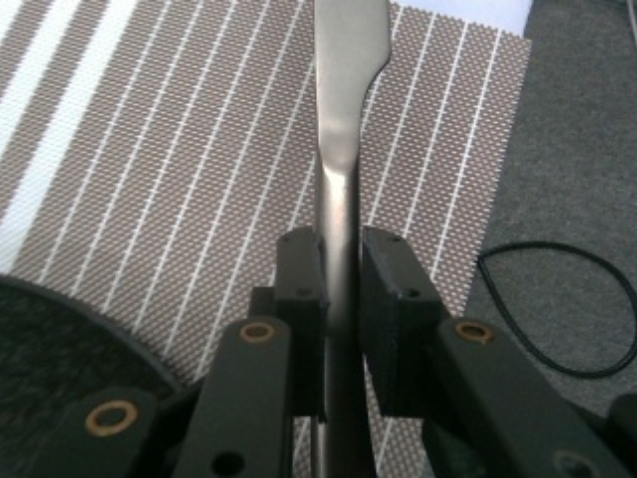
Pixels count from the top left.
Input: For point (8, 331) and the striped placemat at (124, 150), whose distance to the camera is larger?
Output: The striped placemat at (124, 150).
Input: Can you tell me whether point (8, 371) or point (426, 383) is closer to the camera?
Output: Point (426, 383).
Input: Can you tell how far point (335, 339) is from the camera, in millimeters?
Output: 92 mm.
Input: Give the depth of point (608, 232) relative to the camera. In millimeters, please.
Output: 756 mm.
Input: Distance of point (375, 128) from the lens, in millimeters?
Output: 158 mm.
